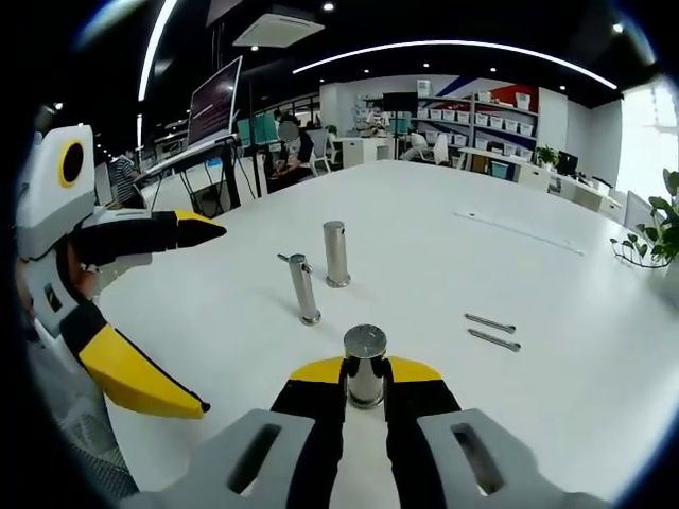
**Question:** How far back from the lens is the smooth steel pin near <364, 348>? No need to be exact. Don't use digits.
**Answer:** Ninety-seven millimetres

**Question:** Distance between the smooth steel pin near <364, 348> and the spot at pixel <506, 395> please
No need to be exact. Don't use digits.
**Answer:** One hundred twenty millimetres

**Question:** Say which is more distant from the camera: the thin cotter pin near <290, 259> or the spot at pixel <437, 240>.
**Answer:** The spot at pixel <437, 240>

